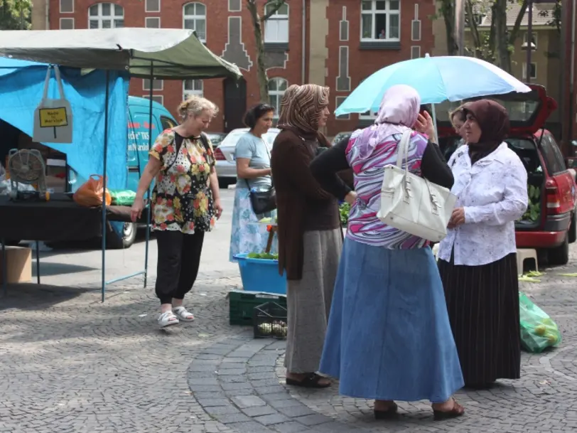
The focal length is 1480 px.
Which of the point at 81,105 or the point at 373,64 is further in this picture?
the point at 373,64

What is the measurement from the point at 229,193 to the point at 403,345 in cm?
2938

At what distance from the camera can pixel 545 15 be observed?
6739 centimetres

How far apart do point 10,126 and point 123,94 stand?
1918 millimetres

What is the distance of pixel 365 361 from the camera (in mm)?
7683

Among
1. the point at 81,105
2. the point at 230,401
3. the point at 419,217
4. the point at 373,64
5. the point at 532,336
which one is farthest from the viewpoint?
the point at 373,64

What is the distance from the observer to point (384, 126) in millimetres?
7576

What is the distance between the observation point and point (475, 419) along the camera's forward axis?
8.02m

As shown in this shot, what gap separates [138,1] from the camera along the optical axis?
205 feet

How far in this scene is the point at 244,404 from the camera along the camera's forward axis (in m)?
8.51

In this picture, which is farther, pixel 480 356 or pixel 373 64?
pixel 373 64

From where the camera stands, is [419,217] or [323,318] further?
[323,318]

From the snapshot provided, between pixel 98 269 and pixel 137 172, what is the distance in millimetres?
2924

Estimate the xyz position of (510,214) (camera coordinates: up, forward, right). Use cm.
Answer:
(1, 861, 130)

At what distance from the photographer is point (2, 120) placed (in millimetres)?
16226

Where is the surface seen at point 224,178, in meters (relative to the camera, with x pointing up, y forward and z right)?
(1.05, 41.12, -1.77)

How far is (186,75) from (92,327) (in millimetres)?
4677

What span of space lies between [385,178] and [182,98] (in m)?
54.8

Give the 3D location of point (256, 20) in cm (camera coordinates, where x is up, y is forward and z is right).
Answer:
(657, 4943, -106)

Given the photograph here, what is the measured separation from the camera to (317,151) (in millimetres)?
8979

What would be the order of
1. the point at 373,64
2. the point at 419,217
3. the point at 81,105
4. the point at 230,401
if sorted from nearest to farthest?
1. the point at 419,217
2. the point at 230,401
3. the point at 81,105
4. the point at 373,64

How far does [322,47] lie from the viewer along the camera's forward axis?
61.6 meters

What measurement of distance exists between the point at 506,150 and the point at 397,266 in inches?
62.2
